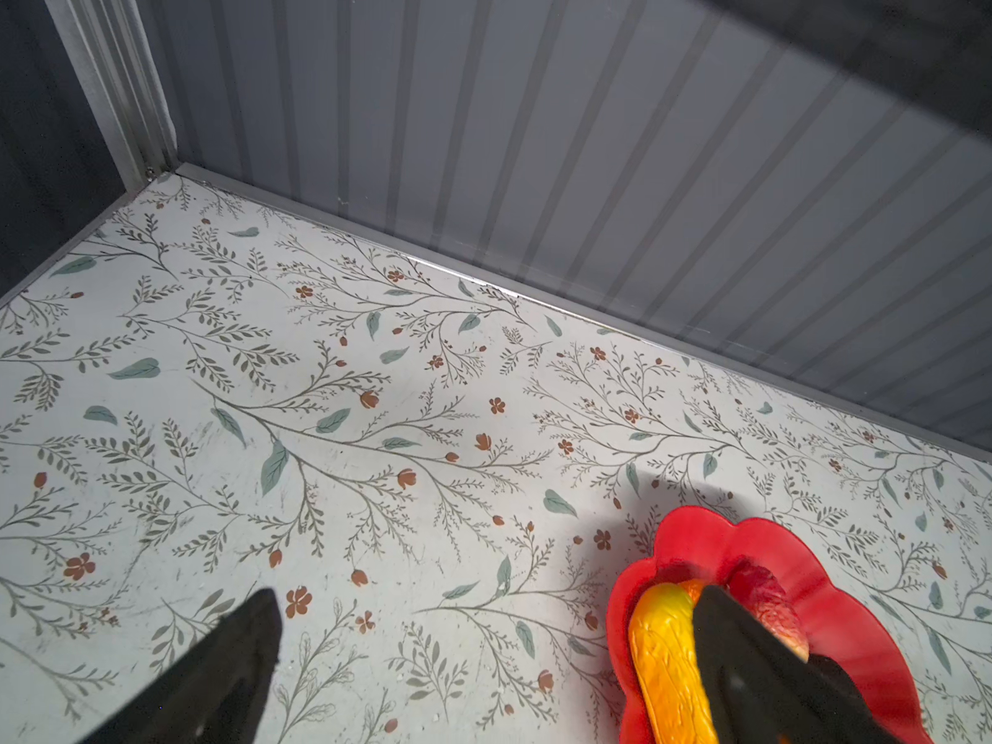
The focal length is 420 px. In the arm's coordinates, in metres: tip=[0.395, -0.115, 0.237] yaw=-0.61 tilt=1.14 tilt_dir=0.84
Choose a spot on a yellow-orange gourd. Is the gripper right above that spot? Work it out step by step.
Yellow-orange gourd: pixel (673, 695)
Spot straight below the gripper: (388, 680)
Offset right in the picture ≈ 0.175 m
Offset up in the picture ≈ -0.008 m
Picture right, in the arm's axes = (cos(yaw), sin(yaw)) = (cos(-0.61), sin(-0.61)) = (0.820, -0.573)
Picture up, in the arm's axes = (-sin(yaw), cos(yaw)) = (0.573, 0.820)
Move = offset right · picture right + offset up · picture up = 0.175 · (0.820, -0.573) + (-0.008) · (0.573, 0.820) = (0.139, -0.107) m
Target = tip + move = (0.395, -0.115) + (0.139, -0.107) = (0.534, -0.222) m
Distance to move = √(0.139² + (-0.107)²) = 0.175 m
Lined up (within 0.02 m)? 0.175 ≥ 0.02, so no
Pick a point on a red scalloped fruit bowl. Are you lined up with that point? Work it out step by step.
Red scalloped fruit bowl: pixel (702, 544)
Spot straight below the gripper: (388, 680)
Offset right in the picture ≈ 0.236 m
Offset up in the picture ≈ 0.085 m
Picture right, in the arm's axes = (cos(yaw), sin(yaw)) = (cos(-0.61), sin(-0.61)) = (0.820, -0.573)
Picture up, in the arm's axes = (-sin(yaw), cos(yaw)) = (0.573, 0.820)
Move = offset right · picture right + offset up · picture up = 0.236 · (0.820, -0.573) + 0.085 · (0.573, 0.820) = (0.242, -0.066) m
Target = tip + move = (0.395, -0.115) + (0.242, -0.066) = (0.637, -0.181) m
Distance to move = √(0.242² + (-0.066)²) = 0.251 m
Lined up (within 0.02 m)? 0.251 ≥ 0.02, so no
